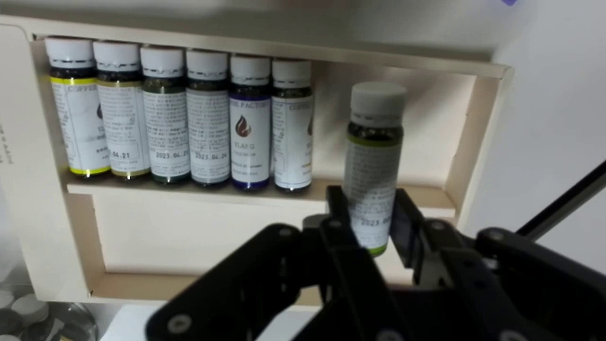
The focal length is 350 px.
How wide is the white-capped bottle located at 291,71 where the fingers would close on it? No need to be exact. Say it as you would aloud. twenty-three millimetres
How long is the white-capped bottle located at 291,71 in actual size? No need to be exact. Say it as you would aloud. seventy-eight millimetres
